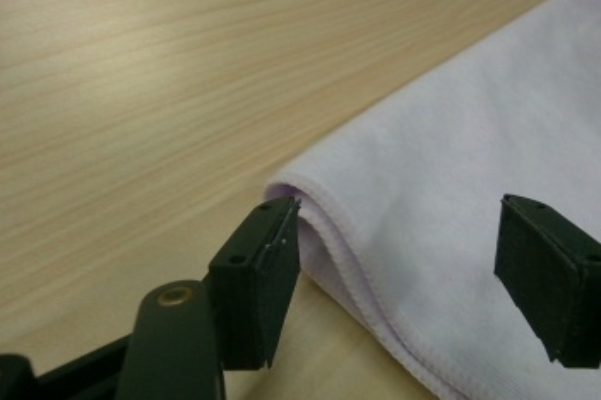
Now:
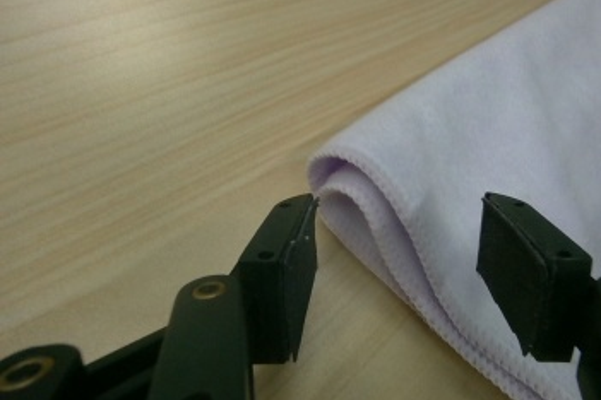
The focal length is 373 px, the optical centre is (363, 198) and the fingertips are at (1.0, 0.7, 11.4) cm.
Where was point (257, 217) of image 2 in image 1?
[216, 243]
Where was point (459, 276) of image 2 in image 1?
[409, 294]
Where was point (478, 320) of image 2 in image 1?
[426, 337]
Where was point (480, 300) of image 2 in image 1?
[430, 317]
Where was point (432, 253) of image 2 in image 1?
[379, 274]
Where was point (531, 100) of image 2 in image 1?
[488, 118]
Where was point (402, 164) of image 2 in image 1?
[351, 188]
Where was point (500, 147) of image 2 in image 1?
[456, 166]
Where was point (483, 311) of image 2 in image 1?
[433, 328]
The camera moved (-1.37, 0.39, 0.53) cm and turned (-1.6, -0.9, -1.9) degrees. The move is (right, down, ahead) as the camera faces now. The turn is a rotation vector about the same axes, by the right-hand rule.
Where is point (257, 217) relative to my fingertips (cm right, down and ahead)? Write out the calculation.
In image 1: (216, 243)
Lens distortion: small
With the camera's turn undone = (216, 243) rotated by (1.6, 0.9, 1.9) degrees = (222, 227)
Shift in x = 222 - 257 = -35 px
Pixels from centre = 222 - 363 = -141 px
Depth = (focal length · move right - pixels from centre · move ahead) / shift = (373 · (-1.37) - (-141) · 0.53) / (-35) = (-511.01 - (-74.73)) / (-35) = -436.28 / (-35) = 12.5 cm
Right of the camera = (x - centre x) · depth / focal length = (257 - 363) · 12.5 / 373 = -3.6 cm
Down from the camera = (y - centre y) · depth / focal length = (217 - 198) · 12.5 / 373 = 0.6 cm
From the fingertips = (right, down, depth) - fingertips = (-3.6, 0.6, 12.5) - (1.0, 0.7, 11.4) = (-4.6, -0.1, 1.1) cm
Between the fingers? maybe
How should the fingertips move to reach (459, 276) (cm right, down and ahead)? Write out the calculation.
In image 1: (409, 294)
Lens distortion: small
With the camera's turn undone = (409, 294) rotated by (1.6, 0.9, 1.9) degrees = (412, 285)
Shift in x = 412 - 459 = -47 px
Pixels from centre = 412 - 363 = 49 px
Depth = (focal length · move right - pixels from centre · move ahead) / shift = (373 · (-1.37) - 49 · 0.53) / (-47) = (-511.01 - 25.97) / (-47) = -536.98 / (-47) = 11.4 cm
Right of the camera = (x - centre x) · depth / focal length = (459 - 363) · 11.4 / 373 = 2.9 cm
Down from the camera = (y - centre y) · depth / focal length = (276 - 198) · 11.4 / 373 = 2.4 cm
From the fingertips = (right, down, depth) - fingertips = (2.9, 2.4, 11.4) - (1.0, 0.7, 11.4) = (1.9, 1.7, 0.0) cm
Between the fingers? maybe
